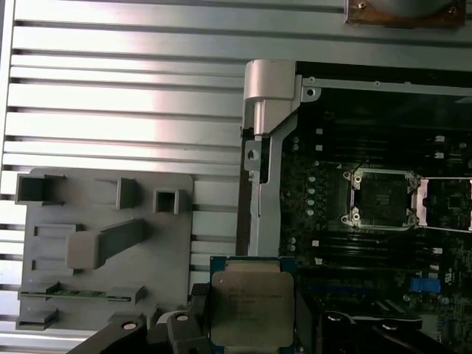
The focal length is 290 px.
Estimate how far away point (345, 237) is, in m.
0.36
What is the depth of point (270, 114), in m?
0.22
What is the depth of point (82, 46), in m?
0.40
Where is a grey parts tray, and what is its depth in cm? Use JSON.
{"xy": [107, 232], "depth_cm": 26.9}
